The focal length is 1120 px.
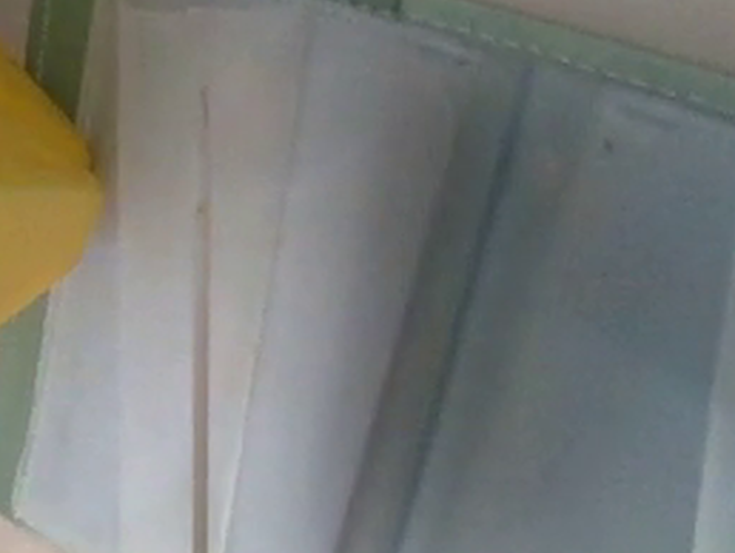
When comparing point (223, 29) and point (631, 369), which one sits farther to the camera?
point (223, 29)

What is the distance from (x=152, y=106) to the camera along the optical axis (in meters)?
0.158

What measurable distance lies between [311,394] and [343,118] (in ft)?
0.118

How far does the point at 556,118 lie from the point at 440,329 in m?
0.028

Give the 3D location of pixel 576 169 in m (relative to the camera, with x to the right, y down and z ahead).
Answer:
(0.022, -0.012, 0.127)

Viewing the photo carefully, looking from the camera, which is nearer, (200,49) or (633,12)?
(633,12)

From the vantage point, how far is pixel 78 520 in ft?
0.623

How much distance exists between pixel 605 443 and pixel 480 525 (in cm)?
2.0

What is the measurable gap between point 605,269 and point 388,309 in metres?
0.027

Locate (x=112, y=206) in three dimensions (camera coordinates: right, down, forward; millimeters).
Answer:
(-39, -11, 166)

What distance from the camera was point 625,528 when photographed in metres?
0.128

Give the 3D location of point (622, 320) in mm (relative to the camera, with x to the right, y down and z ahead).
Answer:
(27, 5, 124)

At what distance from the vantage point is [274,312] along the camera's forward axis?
0.148 meters

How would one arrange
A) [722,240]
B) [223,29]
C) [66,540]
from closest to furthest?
[722,240] → [223,29] → [66,540]

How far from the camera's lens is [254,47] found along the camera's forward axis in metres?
0.146

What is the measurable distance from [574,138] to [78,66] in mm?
77

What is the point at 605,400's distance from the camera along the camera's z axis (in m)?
0.126

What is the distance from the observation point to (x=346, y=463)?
0.147 meters

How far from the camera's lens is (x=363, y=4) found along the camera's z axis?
0.453 feet

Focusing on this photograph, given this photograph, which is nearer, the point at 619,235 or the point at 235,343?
the point at 619,235

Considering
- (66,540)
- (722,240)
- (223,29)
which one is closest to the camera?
(722,240)

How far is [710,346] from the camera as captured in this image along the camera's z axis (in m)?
0.120
